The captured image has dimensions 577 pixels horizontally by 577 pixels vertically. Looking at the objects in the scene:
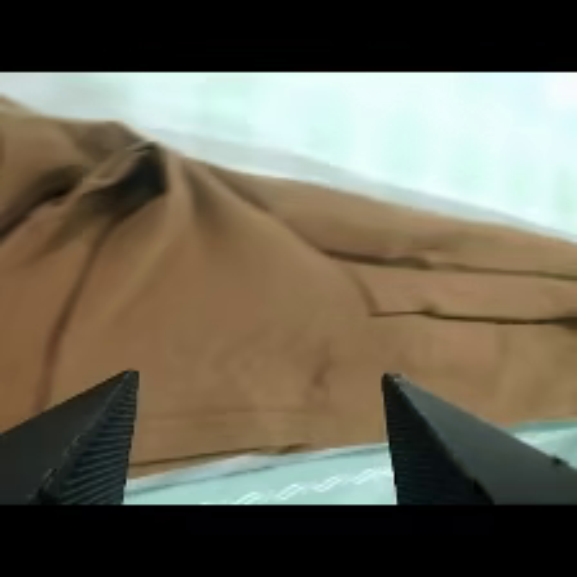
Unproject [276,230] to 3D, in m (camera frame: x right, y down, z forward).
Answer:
(0.005, -0.041, 0.376)

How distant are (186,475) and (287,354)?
9.5cm

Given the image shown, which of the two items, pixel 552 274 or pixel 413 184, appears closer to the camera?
pixel 413 184

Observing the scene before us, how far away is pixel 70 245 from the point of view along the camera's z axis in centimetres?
29.7

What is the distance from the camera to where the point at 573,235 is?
0.592 meters

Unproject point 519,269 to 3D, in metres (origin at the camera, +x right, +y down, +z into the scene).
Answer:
(0.217, -0.025, 0.536)

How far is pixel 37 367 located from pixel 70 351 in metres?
0.017

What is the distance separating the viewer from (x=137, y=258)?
12.53 inches

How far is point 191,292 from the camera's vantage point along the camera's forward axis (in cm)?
34.1

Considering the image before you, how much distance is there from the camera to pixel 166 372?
33.3 cm

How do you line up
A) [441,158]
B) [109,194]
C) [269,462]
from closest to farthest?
1. [109,194]
2. [269,462]
3. [441,158]

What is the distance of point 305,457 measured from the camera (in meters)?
0.396

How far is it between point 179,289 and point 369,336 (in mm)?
153

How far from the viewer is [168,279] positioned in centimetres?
33.1

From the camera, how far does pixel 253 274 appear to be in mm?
366

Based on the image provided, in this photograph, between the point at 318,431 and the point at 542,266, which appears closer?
the point at 318,431

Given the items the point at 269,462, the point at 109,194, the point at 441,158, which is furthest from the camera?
the point at 441,158

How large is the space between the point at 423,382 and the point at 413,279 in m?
0.079

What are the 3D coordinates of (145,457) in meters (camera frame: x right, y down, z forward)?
(-0.065, 0.084, 0.328)

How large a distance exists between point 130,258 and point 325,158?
0.151 metres

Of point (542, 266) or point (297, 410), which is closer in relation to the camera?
point (297, 410)

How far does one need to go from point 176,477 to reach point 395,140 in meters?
0.270

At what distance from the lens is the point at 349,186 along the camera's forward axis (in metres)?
0.411
